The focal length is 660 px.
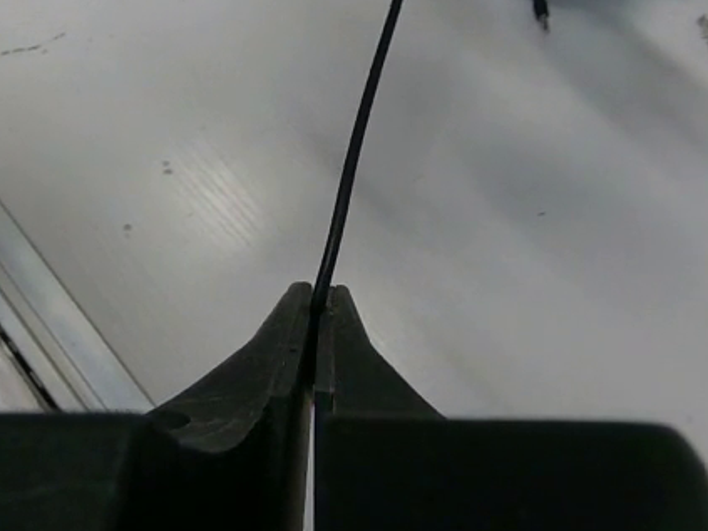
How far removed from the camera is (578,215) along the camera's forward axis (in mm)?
362

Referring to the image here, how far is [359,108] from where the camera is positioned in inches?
14.81

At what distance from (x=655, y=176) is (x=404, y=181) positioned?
14.2cm

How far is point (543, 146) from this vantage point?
1.225 ft

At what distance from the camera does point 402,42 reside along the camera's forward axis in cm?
39.2

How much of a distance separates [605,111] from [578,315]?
0.406 ft

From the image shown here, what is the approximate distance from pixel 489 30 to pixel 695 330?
20.7 cm

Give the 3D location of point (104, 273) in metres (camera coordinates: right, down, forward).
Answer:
(-0.135, 0.004, 0.355)

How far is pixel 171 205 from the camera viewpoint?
36.5 centimetres

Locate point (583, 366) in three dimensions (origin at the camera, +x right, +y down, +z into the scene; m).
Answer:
(0.117, 0.051, 0.340)

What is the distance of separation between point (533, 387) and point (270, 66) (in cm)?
23.5

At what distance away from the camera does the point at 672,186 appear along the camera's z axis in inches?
14.42

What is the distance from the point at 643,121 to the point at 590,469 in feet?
1.279

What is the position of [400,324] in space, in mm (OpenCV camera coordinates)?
(24, 30, 346)

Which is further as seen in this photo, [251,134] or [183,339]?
[251,134]

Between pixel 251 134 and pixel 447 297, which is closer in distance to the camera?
pixel 447 297

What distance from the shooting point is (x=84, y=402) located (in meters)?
0.337

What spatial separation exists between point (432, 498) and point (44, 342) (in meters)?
0.357

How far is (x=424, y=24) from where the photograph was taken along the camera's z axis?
395 mm

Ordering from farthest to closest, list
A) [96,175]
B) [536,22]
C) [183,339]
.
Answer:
1. [536,22]
2. [96,175]
3. [183,339]

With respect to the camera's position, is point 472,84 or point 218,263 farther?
point 472,84

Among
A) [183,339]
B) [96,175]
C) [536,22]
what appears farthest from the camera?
[536,22]

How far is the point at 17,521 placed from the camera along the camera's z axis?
0.031 metres
